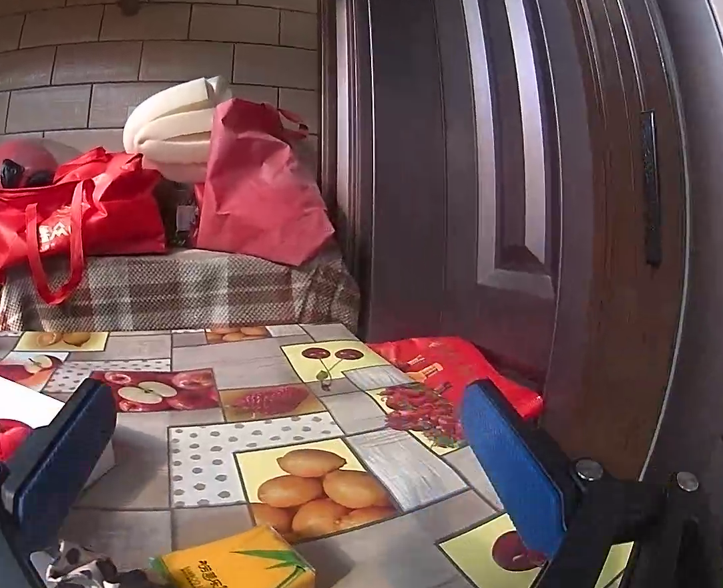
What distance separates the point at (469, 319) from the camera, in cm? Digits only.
83.9
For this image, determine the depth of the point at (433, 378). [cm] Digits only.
74.8
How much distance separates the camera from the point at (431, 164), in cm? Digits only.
87.0
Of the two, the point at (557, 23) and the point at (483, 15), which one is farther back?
point at (483, 15)
